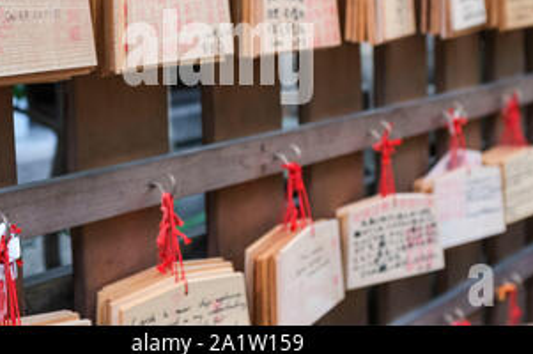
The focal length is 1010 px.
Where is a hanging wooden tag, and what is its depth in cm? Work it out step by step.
Pixel: (390, 239)
Edges: (344, 255), (436, 223)
Size in the image = √((436 − 344)² + (255 − 223)²) = 97 px
Actual size ≈ 10.6 cm
Depth = focal length × actual size / size in the image = 1010 × 10.6 / 97 = 110.4 cm
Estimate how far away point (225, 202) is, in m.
1.013
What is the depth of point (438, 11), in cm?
113.8
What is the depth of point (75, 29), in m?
0.799
